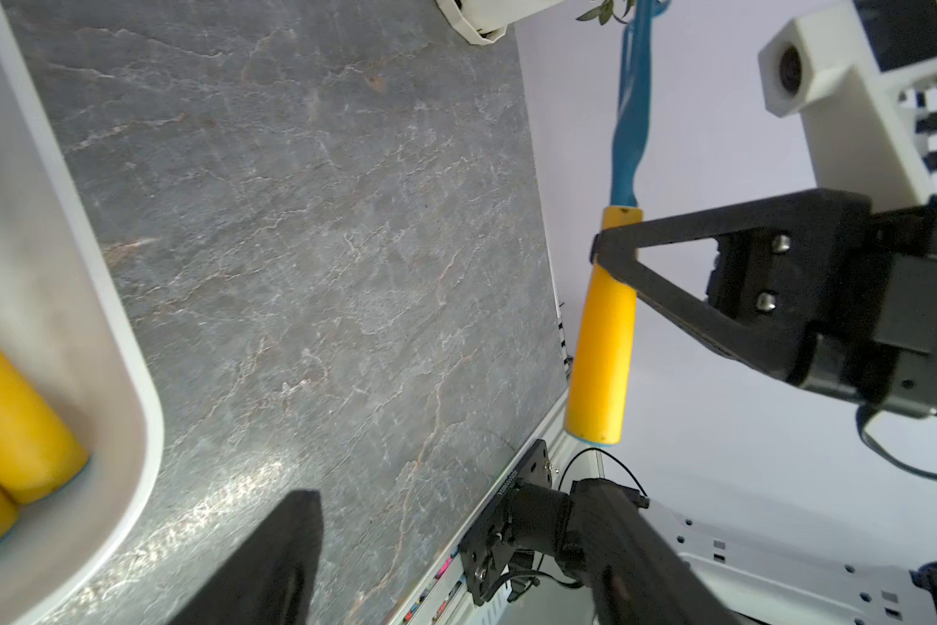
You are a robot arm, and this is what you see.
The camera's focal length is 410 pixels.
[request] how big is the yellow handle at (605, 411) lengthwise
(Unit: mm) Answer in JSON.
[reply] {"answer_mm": 60}
